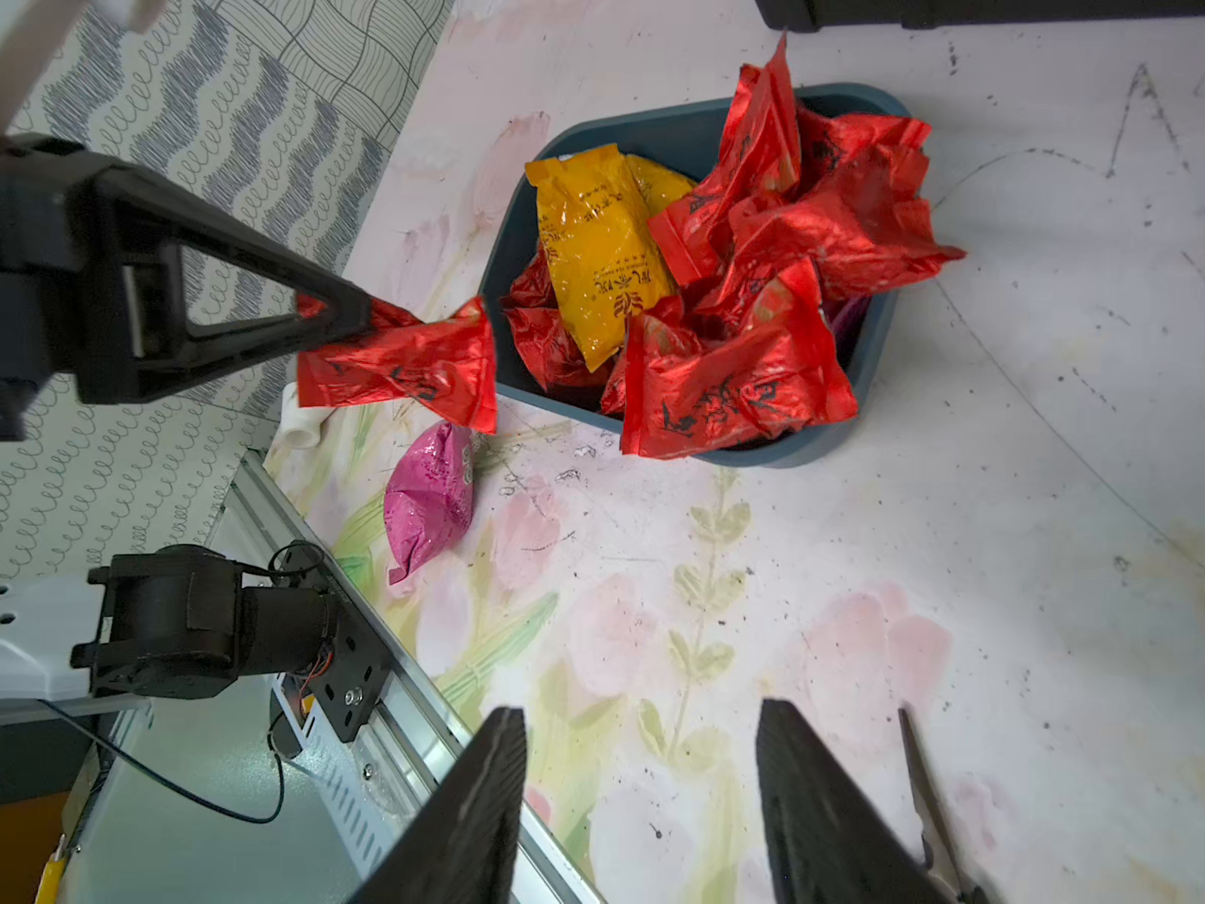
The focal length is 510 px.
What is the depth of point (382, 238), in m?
0.568
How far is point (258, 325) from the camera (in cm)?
19.5
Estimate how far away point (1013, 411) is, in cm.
21.7
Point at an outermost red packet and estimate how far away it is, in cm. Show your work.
Location: (429, 362)
Edges: (297, 367), (495, 364)
Apparent span = √((495 - 297)² + (367 - 364)²) = 198 px
Physical span ≈ 7.8 cm
Distance = focal length × physical span / apparent span = 510 × 7.8 / 198 = 20.1 cm
